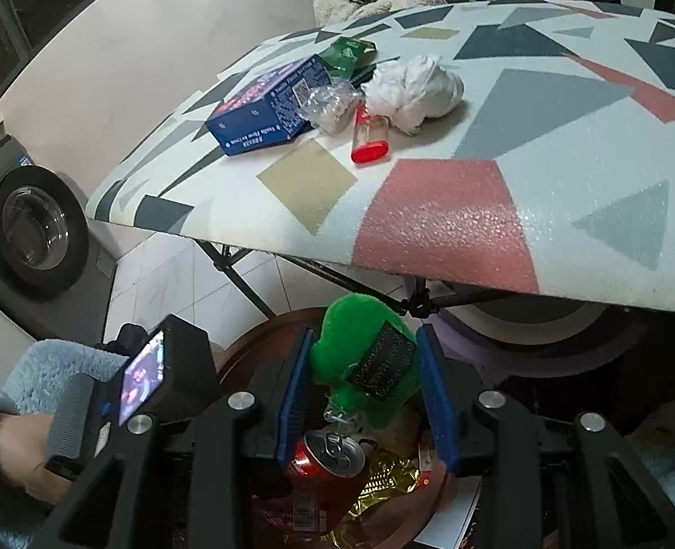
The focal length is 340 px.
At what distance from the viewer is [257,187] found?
22.7 centimetres

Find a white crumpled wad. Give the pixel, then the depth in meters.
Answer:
(416, 87), 0.169 meters

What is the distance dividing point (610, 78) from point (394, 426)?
43.9 cm

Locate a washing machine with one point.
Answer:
(24, 229)

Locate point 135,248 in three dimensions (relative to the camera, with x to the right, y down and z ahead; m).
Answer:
(-0.952, -0.105, 1.411)

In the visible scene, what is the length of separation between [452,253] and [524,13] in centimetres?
43.8

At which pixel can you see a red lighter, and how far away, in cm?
[370,134], 19.4 cm

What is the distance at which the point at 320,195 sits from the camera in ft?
0.628

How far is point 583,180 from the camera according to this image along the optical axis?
124 millimetres

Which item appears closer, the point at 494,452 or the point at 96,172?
the point at 494,452

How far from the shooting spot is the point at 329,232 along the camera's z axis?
0.579ft

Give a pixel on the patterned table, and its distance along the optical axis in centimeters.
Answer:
(533, 162), 14.4 centimeters

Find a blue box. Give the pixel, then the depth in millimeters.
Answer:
(270, 106), 221 millimeters

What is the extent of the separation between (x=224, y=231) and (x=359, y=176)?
98mm

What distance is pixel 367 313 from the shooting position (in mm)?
130

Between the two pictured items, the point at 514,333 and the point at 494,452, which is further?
the point at 514,333

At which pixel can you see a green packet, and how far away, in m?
[345,53], 0.300 m

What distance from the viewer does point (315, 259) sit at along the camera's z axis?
17.8 centimetres

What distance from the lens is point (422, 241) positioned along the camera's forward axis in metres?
0.149

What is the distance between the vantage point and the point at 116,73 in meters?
0.901

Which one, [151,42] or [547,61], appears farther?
[151,42]

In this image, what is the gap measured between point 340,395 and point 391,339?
0.029m

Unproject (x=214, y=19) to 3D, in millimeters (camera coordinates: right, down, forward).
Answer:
(-459, -880, 903)
